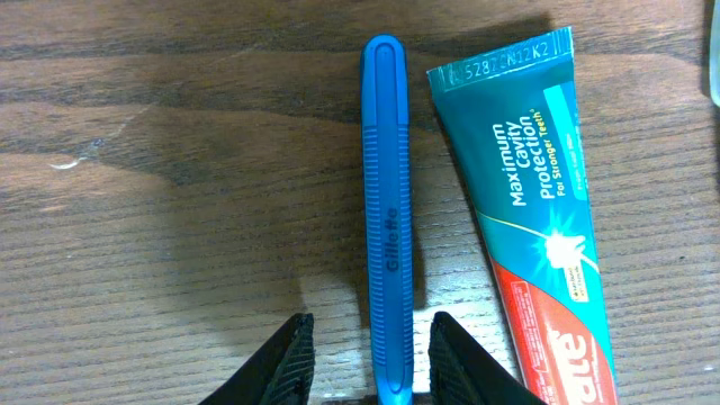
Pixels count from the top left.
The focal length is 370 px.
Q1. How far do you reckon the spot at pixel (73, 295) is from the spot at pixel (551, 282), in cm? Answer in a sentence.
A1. The spot at pixel (73, 295) and the spot at pixel (551, 282) are 12.7 centimeters apart.

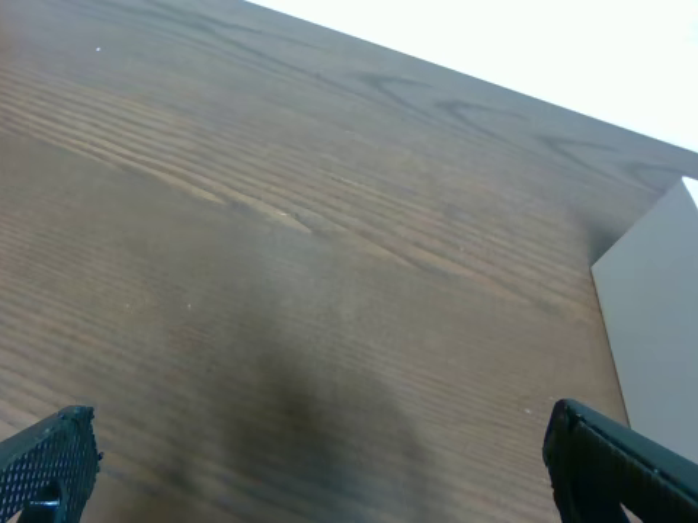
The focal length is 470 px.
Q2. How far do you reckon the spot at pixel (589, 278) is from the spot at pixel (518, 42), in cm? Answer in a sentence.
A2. The spot at pixel (589, 278) and the spot at pixel (518, 42) are 31.4 centimeters apart.

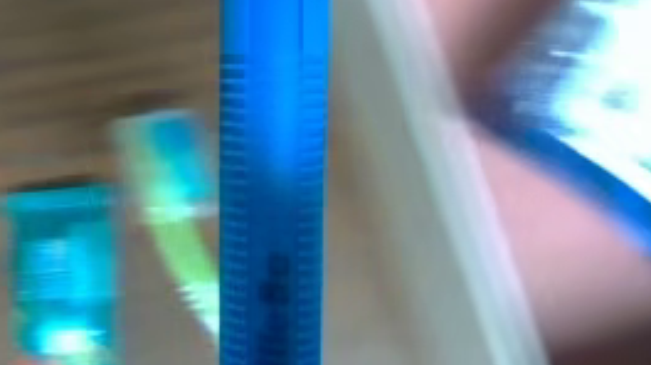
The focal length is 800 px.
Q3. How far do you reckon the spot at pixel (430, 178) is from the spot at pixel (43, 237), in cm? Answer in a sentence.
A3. The spot at pixel (430, 178) and the spot at pixel (43, 237) are 13.3 centimeters apart.

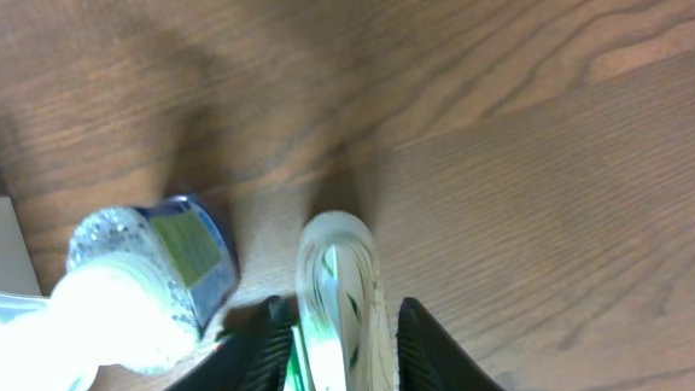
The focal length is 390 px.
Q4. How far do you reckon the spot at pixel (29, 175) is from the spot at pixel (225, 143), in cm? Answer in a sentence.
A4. The spot at pixel (29, 175) and the spot at pixel (225, 143) are 13.7 centimeters apart.

